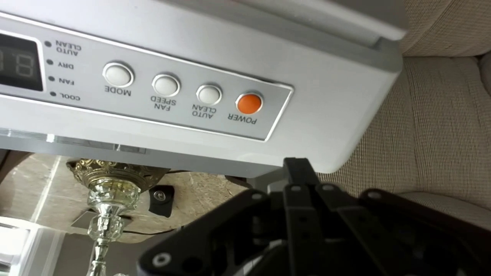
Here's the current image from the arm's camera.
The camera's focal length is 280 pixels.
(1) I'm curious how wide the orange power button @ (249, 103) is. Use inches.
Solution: 0.7 inches
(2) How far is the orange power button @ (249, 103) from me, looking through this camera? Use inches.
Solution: 7.0 inches
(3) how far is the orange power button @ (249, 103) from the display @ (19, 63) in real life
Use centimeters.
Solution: 12.3 centimeters
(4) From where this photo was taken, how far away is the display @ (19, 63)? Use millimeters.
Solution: 143 millimeters
